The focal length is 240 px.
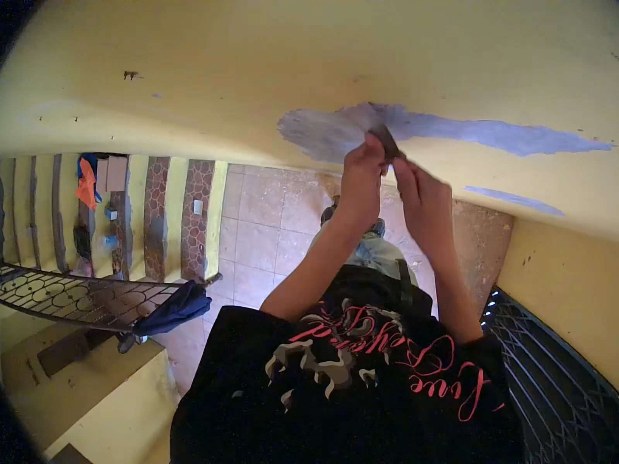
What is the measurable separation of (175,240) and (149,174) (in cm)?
63.4

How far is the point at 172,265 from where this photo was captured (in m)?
1.927

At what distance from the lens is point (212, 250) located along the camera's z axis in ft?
6.453

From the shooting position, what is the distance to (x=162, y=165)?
1.635 metres

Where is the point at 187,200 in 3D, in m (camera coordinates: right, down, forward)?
(-1.062, -0.265, 1.854)

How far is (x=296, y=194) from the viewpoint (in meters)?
1.897

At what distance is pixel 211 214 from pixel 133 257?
872 millimetres

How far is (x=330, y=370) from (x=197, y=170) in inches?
77.69

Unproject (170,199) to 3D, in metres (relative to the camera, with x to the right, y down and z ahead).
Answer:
(-1.142, -0.258, 1.690)

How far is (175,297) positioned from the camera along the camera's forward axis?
146.0 cm

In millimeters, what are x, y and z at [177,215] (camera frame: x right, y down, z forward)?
(-1148, -137, 1824)

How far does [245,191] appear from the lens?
1.964 metres

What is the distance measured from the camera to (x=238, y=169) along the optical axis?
6.435ft

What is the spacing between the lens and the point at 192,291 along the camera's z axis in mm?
1558

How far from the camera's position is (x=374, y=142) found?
0.857 ft

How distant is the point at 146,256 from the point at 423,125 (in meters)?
2.294
